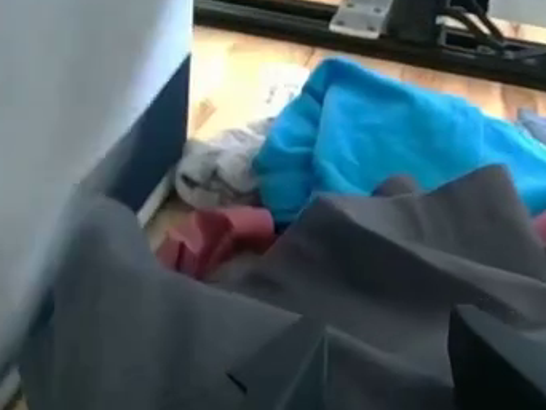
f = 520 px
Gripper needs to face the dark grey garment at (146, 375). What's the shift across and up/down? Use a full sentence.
The sideways and vertical offset from the gripper's axis to the dark grey garment at (146, 375) is 6.6 cm to the left and 3.1 cm down.
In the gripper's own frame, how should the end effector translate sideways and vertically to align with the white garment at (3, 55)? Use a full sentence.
The in-plane displacement from the gripper axis to the white garment at (3, 55) amounts to 10.7 cm to the left and 5.7 cm up.
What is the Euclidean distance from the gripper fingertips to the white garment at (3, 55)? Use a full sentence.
Measured at the fingertips, my distance to the white garment at (3, 55) is 13.5 cm.
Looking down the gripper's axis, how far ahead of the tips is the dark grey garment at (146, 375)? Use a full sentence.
In the gripper's forward direction, the gap from the tips to the dark grey garment at (146, 375) measures 3.0 cm.
